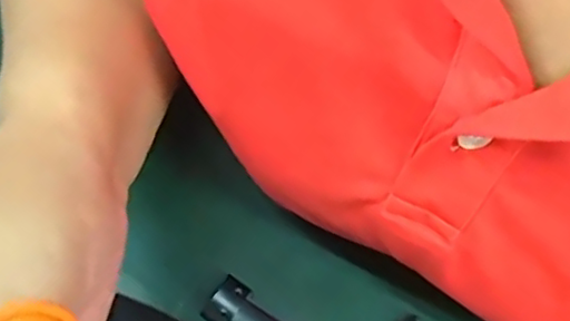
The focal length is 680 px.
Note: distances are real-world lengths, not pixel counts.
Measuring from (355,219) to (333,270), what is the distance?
9.5cm

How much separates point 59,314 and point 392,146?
0.432 ft

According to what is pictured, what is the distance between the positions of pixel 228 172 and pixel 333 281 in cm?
8.1

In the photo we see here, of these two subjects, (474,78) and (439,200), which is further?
(439,200)

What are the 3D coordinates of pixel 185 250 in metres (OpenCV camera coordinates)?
(-0.053, 0.047, 0.362)

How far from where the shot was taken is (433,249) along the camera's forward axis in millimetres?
260

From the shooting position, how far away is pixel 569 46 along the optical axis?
0.704 ft

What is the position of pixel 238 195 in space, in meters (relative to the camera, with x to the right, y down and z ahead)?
(-0.026, 0.019, 0.376)

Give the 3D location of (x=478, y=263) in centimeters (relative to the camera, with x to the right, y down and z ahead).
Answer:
(7.0, 3.7, 25.3)

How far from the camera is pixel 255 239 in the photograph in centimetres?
37.1

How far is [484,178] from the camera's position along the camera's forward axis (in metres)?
0.237

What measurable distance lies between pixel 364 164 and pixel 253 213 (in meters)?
0.132

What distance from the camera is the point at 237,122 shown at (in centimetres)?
28.3

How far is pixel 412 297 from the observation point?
0.361 meters

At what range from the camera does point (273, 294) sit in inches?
14.17

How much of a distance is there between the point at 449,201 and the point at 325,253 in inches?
5.22

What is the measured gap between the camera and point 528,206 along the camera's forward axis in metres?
0.233

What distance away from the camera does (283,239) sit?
37.2cm
